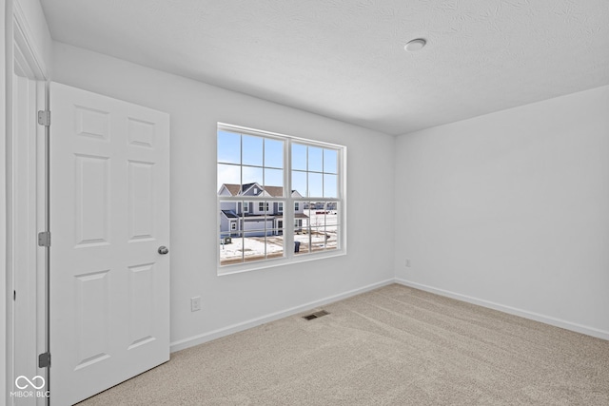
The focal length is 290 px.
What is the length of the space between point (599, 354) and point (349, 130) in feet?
11.3

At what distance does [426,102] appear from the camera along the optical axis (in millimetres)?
3242

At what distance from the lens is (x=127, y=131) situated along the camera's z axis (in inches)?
84.4

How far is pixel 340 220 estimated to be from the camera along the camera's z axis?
408 cm

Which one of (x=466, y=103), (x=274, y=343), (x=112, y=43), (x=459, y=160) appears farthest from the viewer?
(x=459, y=160)

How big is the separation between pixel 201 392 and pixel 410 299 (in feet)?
9.44

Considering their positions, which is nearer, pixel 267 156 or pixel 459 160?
pixel 267 156

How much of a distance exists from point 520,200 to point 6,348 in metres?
4.42

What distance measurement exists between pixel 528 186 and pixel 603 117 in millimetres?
896

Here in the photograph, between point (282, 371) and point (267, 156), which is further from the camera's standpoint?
point (267, 156)

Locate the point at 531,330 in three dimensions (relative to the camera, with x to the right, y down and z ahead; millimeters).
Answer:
(2378, 1336, 2990)

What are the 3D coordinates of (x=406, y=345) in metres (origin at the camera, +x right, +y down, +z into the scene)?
(0.95, 1.33, 2.66)

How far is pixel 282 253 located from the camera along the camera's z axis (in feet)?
11.3

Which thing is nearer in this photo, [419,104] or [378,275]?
[419,104]

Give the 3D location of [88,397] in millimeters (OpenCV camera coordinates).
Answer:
(-1480, 1333, 1950)

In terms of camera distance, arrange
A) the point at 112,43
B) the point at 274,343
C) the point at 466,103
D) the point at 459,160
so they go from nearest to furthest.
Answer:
the point at 112,43
the point at 274,343
the point at 466,103
the point at 459,160

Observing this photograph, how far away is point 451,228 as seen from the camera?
404 centimetres

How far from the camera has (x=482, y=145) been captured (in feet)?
12.1

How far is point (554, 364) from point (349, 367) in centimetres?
170

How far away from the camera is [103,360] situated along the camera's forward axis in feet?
6.63

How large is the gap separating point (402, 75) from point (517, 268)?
2.68 m

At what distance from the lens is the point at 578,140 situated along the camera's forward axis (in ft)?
9.76

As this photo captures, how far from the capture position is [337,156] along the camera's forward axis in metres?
4.08
